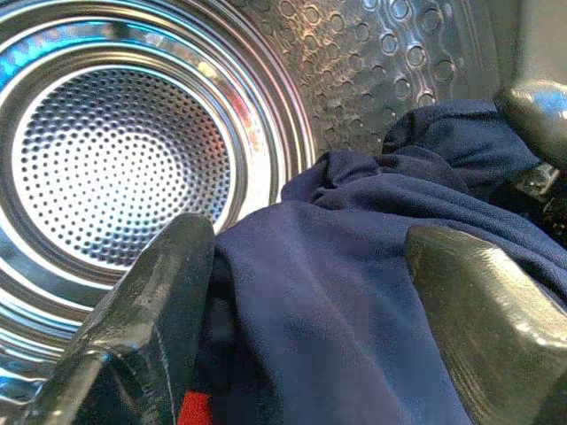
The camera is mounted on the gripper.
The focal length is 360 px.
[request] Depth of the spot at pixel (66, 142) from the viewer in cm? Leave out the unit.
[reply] 51.8
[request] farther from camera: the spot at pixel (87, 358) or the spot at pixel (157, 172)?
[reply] spot at pixel (157, 172)
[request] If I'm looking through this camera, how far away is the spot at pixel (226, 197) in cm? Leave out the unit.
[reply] 64.5
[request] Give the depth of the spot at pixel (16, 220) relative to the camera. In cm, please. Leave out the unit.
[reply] 48.0
